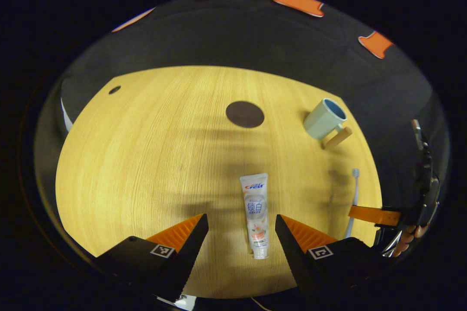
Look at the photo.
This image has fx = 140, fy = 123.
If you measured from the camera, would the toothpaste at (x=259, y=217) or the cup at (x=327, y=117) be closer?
The toothpaste, I think.
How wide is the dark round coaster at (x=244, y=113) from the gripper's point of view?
Best guess: 10 cm.
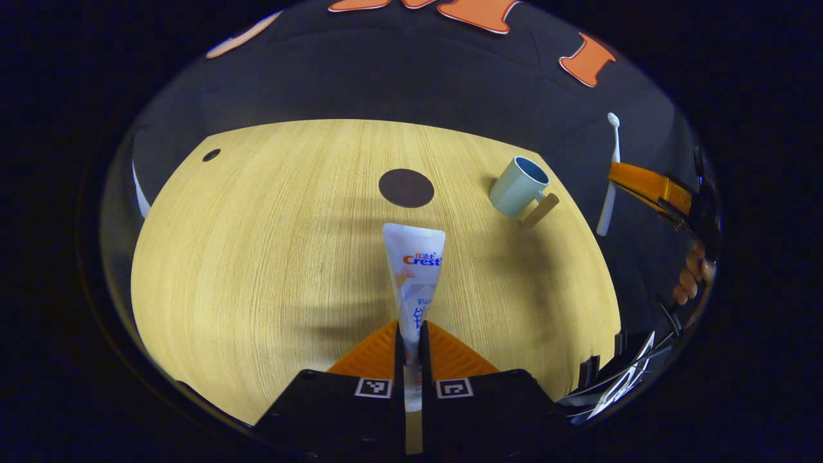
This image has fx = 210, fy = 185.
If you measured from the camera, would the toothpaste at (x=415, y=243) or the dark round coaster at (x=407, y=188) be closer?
The toothpaste, I think.
